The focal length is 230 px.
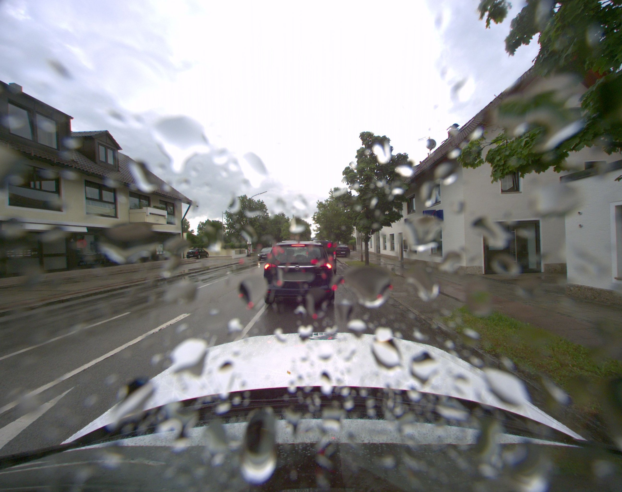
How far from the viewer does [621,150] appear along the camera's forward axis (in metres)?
2.17

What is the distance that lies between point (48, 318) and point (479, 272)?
47.6 feet

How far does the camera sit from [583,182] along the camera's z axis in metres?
5.61

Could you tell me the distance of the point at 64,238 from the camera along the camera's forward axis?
530 inches

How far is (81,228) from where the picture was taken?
13202 mm

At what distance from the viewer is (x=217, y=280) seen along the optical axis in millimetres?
10636

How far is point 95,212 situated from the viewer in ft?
50.3

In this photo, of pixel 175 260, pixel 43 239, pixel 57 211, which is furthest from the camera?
pixel 175 260

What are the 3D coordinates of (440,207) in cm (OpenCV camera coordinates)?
(677, -196, 1262)

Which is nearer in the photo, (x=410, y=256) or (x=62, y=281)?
(x=62, y=281)

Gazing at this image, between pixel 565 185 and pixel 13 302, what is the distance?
53.9 ft

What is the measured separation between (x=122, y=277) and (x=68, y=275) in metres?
2.36

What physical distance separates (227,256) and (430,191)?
1216 inches

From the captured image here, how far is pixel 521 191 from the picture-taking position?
10296 mm

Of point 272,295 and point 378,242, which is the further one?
point 378,242

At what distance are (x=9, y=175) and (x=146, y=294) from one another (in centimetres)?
1054

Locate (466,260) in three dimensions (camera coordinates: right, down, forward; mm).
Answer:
(6807, 715, 10498)

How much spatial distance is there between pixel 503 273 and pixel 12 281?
21606mm

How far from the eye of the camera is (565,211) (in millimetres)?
6046

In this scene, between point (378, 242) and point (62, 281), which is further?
point (378, 242)

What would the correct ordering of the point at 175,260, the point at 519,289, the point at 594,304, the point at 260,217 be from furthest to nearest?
the point at 260,217
the point at 175,260
the point at 519,289
the point at 594,304

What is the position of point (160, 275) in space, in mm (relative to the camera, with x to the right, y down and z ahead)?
(-9171, 1819, 13814)

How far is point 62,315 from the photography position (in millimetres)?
5720
